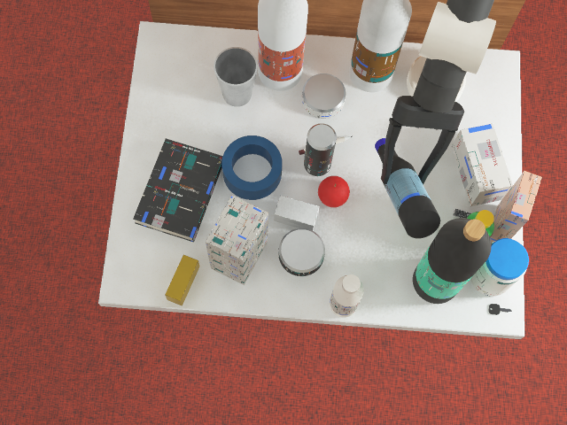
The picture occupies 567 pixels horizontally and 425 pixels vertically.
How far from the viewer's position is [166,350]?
2.306m

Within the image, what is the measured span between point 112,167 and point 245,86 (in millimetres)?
954

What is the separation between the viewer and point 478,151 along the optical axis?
160.7 centimetres

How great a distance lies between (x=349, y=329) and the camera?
233.6cm

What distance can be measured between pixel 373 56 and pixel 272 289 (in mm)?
468

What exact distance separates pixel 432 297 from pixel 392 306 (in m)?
0.078

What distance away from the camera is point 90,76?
2.564 m

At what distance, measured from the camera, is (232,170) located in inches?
63.68

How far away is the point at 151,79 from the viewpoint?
1729 millimetres

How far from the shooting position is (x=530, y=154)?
2.517 meters

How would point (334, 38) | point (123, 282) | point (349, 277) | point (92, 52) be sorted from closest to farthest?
1. point (349, 277)
2. point (123, 282)
3. point (334, 38)
4. point (92, 52)

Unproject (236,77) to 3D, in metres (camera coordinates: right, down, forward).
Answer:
(-0.093, -0.266, 1.715)

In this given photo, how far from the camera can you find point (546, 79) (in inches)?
102.32

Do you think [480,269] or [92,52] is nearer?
[480,269]

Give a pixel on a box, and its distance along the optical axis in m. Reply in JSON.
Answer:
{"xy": [516, 206], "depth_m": 1.468}

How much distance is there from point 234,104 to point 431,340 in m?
0.975

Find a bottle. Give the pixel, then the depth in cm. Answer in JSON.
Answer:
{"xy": [409, 197], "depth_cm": 143.3}

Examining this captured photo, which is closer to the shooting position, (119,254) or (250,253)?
(250,253)

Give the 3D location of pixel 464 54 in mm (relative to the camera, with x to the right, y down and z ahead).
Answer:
(273, -238, 1311)
